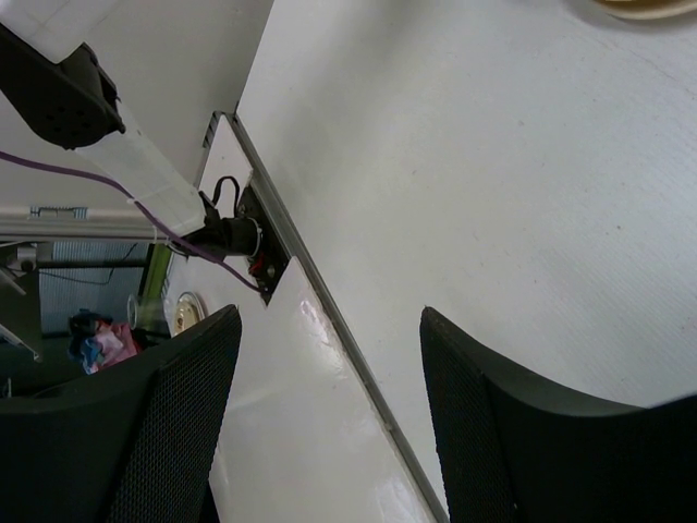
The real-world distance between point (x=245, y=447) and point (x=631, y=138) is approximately 29.3 in.
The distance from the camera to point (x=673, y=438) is 1.5 in.
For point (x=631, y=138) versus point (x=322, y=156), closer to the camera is point (x=631, y=138).
